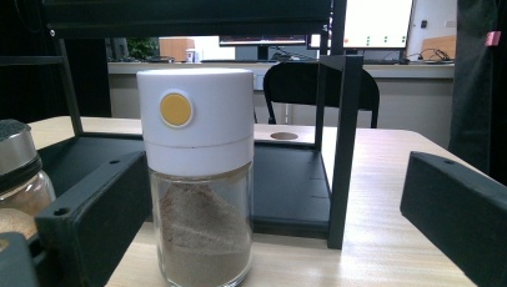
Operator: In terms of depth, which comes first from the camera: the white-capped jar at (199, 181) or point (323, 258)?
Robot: The white-capped jar at (199, 181), by the look of it.
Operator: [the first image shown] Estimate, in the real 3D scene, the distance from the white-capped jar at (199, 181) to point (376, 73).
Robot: Estimated: 1583 mm.
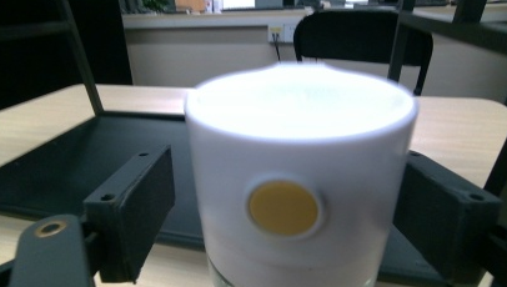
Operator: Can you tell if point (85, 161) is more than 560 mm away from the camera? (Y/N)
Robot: N
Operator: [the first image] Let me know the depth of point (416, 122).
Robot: 1567 mm.
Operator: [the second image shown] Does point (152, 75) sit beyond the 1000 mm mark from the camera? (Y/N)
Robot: Y
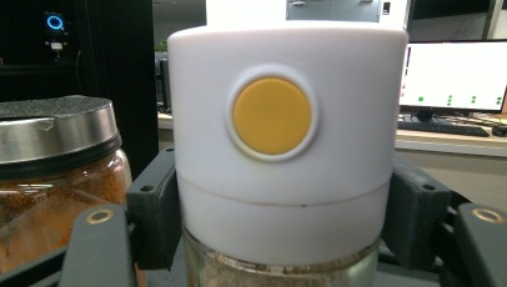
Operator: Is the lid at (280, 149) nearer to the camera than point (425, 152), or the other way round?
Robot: The lid at (280, 149) sits closer.
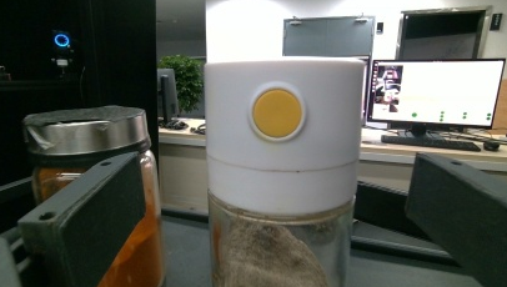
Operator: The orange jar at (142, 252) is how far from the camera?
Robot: The camera is 155 mm from the orange jar at (142, 252).
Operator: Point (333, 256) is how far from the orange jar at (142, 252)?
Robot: 109 mm or so.
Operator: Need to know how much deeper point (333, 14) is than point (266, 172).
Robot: 3763 mm.
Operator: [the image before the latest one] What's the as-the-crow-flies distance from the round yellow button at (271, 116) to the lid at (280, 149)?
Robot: That's roughly 7 mm.
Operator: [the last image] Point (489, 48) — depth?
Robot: Roughly 3372 mm from the viewpoint.
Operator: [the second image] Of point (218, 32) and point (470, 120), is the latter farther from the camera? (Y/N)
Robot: N
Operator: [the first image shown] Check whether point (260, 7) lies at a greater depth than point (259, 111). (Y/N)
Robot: N
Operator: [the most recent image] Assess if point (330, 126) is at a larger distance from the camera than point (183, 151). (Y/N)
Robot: N
